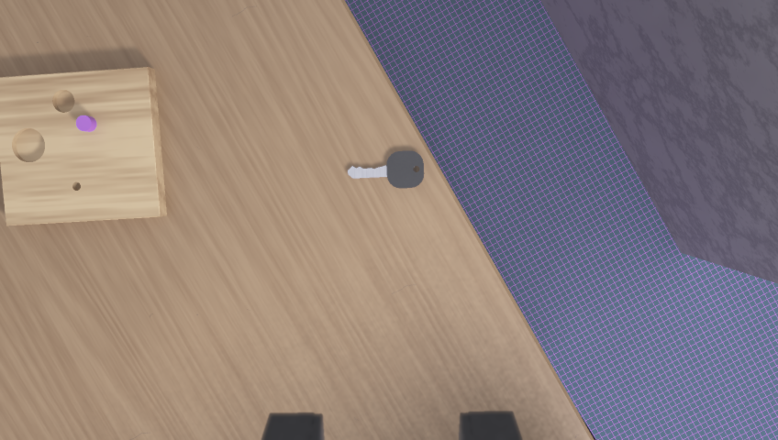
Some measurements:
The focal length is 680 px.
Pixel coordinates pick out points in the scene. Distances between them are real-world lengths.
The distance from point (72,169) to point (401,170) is 20.7 cm.
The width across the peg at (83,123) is 1.0 cm.
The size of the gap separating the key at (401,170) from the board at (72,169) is 11.9 cm.
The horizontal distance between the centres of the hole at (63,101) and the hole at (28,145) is 3.6 cm.
